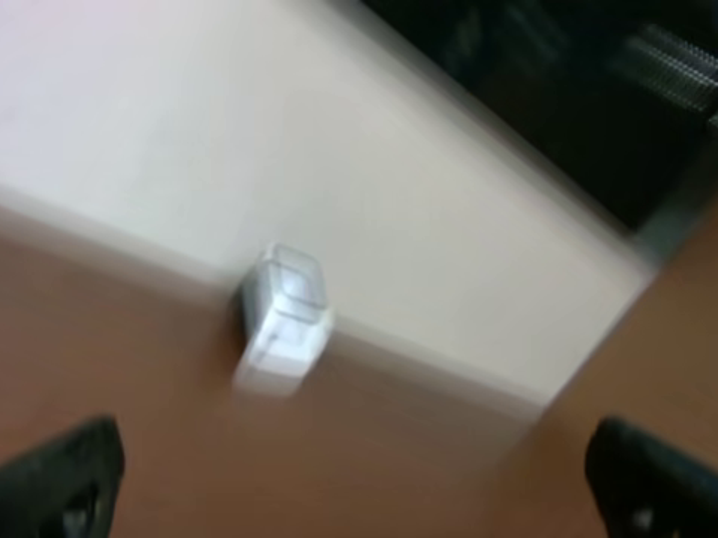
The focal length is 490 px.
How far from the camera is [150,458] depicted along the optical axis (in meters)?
0.363

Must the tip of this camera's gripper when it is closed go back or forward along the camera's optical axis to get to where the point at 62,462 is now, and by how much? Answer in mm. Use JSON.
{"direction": "back", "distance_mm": 20}

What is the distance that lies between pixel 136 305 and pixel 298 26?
361mm

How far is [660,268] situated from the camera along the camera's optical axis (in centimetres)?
103.4

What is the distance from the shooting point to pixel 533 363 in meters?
1.027

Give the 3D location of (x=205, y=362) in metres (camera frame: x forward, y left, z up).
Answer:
(0.513, 0.163, -0.099)

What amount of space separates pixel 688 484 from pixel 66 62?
0.585 m

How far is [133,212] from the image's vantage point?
573 mm

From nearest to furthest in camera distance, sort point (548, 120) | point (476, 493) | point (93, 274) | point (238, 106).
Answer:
point (93, 274) → point (238, 106) → point (476, 493) → point (548, 120)

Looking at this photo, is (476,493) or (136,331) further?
(476,493)

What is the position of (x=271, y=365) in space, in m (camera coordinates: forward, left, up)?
(0.541, 0.098, -0.108)

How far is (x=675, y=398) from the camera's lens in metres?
0.918

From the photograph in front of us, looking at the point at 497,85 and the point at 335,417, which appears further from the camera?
the point at 497,85

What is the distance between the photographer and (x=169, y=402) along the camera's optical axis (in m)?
0.428

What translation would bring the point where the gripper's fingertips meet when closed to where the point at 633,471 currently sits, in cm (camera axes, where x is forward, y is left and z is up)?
(-1.5, -4.7, 0.0)

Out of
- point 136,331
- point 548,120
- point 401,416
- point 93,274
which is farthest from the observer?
point 548,120

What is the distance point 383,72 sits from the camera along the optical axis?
2.001ft

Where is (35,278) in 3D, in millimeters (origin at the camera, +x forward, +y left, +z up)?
(463, 313, -9)

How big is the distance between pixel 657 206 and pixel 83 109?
98.8cm

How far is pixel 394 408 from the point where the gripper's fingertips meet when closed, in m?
0.622

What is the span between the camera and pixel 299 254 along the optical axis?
68.5cm

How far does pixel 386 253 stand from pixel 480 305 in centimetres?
24.1

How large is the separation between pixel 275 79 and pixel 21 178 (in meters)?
0.297

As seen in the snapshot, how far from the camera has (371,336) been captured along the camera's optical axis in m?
0.811

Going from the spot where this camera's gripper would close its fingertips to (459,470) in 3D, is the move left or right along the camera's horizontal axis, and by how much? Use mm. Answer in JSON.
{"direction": "right", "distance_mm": 137}

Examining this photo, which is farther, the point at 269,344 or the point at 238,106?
the point at 238,106

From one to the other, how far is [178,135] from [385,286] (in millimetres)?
377
